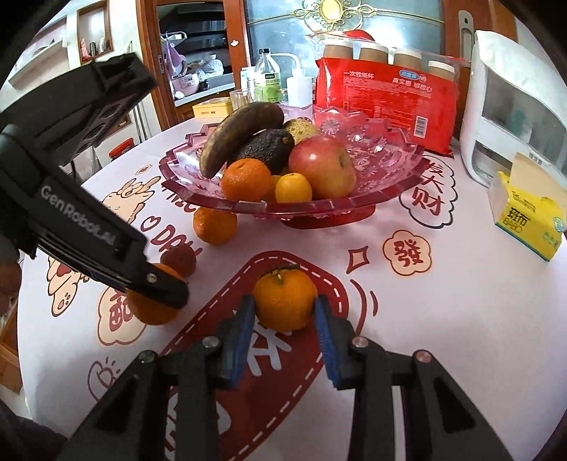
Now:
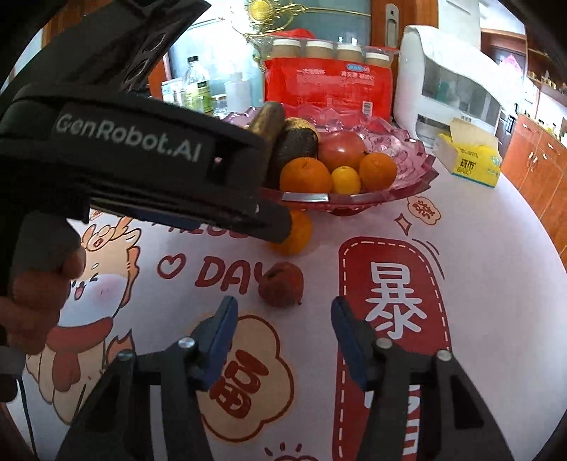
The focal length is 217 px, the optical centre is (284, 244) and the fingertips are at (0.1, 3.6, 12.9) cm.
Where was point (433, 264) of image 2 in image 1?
[353, 320]
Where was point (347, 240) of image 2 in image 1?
[270, 251]
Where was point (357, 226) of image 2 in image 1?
[293, 242]
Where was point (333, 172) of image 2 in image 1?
[281, 177]
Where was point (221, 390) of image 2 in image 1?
[116, 309]
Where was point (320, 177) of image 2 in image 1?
[253, 179]
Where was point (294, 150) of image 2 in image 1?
[258, 150]
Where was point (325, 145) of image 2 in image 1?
[299, 150]
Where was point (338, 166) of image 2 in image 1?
[291, 172]
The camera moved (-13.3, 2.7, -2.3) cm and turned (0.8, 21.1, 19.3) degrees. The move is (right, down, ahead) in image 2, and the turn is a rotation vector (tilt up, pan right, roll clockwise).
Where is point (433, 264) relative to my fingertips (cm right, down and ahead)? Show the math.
In image 1: (353, 320)
Lens distortion: too large to triangulate
Depth ≈ 17.2 cm
Right of the camera ≈ 14.3 cm
Down from the camera ≈ 1.9 cm
Offset = (right, down, depth) - fingertips = (14.3, 1.9, 17.2) - (0.1, 3.6, 12.9) = (14.2, -1.7, 4.3) cm
Would closing now pinch that exact spot? no
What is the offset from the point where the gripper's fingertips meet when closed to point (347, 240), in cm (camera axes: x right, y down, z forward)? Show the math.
In image 1: (270, 251)
Lens distortion: small
Corrected for the turn = (270, 251) rotated by (-0.8, -21.1, -19.3) degrees = (190, 274)
Parallax in x = 190 - 347 = -157 px
Pixels from centre = 190 - 284 = -94 px
Depth = (focal length * move right - pixels from centre * move ahead) / parallax = (217 * (-13.3) - (-94) * (-2.3)) / (-157) = (-2886.1 - 216.2) / (-157) = -3102.3 / (-157) = 19.8 cm
Right of the camera ≈ 6.0 cm
Down from the camera ≈ -0.3 cm
Offset = (right, down, depth) - fingertips = (6.0, -0.3, 19.8) - (0.1, 3.6, 12.9) = (5.9, -3.9, 6.9) cm
Would closing now pinch that exact spot? no
